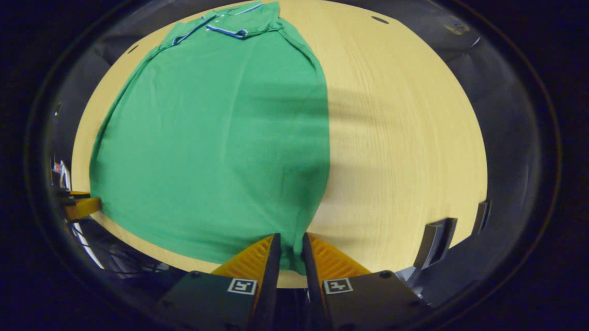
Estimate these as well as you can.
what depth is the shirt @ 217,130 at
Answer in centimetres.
The depth is 14.7 cm.

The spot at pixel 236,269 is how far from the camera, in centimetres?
8.1 cm or so.

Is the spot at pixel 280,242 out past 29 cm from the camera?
No

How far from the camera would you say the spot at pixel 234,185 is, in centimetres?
Around 14.1 cm.

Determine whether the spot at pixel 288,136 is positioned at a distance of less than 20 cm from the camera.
Yes

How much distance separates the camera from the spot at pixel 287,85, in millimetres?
About 157 mm from the camera.

